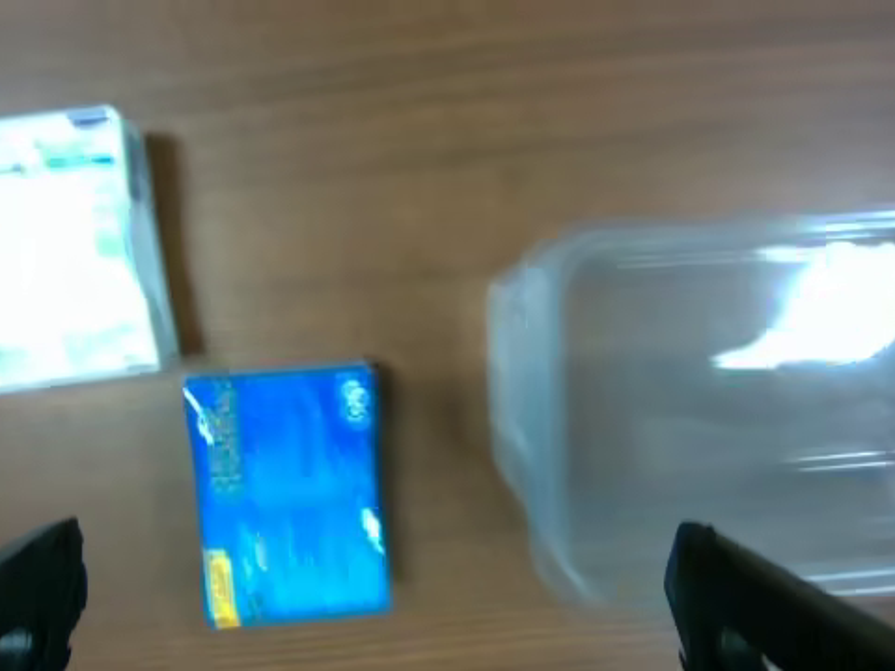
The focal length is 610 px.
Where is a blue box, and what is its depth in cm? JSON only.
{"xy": [280, 422], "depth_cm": 26.4}
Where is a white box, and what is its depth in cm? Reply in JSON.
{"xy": [36, 178], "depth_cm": 24.3}
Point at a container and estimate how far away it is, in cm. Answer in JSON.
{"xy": [733, 360], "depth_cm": 30.8}
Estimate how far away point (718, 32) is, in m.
0.296
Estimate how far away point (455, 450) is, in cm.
30.2
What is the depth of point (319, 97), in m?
0.286
